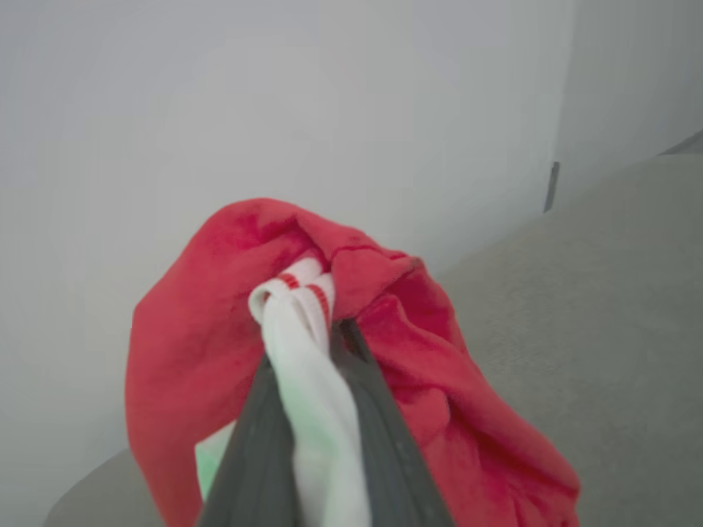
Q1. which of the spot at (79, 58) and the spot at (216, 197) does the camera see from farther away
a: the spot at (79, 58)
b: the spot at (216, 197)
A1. b

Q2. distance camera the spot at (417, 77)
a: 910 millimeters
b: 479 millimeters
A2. b

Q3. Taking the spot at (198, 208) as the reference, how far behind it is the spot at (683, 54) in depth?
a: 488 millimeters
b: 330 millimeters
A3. b

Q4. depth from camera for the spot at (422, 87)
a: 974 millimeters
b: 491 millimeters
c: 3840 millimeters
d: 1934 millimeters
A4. b

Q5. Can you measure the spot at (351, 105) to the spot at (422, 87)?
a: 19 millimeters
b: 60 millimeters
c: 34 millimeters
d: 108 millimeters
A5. d

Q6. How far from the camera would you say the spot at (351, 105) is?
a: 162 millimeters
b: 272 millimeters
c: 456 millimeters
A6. c

